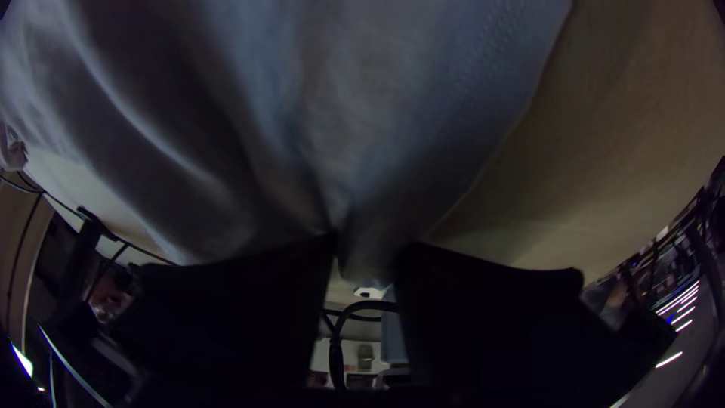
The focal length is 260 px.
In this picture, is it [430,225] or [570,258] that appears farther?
[570,258]

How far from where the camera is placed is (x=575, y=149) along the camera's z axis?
6.7 centimetres

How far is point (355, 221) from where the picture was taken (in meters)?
0.083

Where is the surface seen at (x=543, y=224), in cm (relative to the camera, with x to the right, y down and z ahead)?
(8.9, 2.6, 10.3)

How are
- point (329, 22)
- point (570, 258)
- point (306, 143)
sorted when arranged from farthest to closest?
point (570, 258) → point (306, 143) → point (329, 22)

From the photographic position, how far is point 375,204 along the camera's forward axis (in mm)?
75

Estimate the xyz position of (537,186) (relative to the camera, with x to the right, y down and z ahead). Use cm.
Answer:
(6.7, 0.5, 8.2)

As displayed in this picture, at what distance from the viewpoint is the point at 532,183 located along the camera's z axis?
3.18 inches

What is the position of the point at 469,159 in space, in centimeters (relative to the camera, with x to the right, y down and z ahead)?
(2.8, -0.3, 6.2)

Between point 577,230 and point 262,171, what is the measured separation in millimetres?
164

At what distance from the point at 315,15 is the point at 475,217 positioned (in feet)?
0.301

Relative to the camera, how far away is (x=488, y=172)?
0.245ft

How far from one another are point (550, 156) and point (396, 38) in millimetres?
66

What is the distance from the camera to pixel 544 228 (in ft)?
0.347

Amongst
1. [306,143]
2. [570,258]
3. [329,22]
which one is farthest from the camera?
[570,258]

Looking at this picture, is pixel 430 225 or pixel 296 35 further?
pixel 430 225

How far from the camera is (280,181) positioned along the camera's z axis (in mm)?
74

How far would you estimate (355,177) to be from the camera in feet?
0.230

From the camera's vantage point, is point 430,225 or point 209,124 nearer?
point 209,124

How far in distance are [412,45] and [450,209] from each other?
0.168ft

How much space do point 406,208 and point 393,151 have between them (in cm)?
2.1

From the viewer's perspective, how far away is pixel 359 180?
7.0 cm

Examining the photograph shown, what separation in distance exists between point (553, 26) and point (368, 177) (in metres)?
0.059
